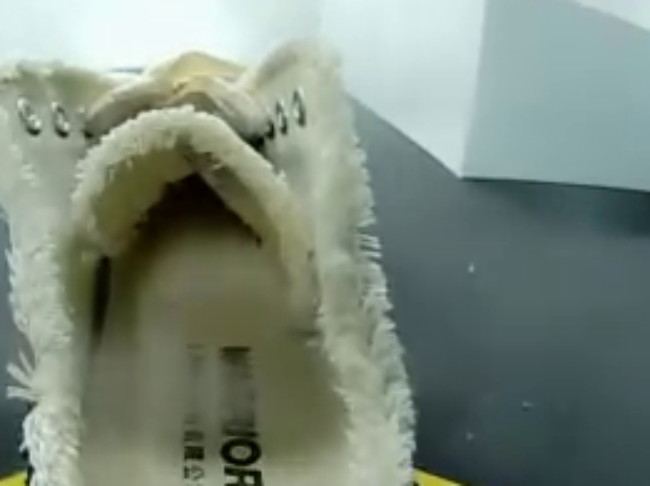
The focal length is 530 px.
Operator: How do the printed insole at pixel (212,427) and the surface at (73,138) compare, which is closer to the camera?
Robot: printed insole at pixel (212,427)
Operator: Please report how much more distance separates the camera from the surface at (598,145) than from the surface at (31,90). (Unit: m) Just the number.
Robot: 0.262
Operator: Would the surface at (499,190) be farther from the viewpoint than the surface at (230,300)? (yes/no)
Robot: yes
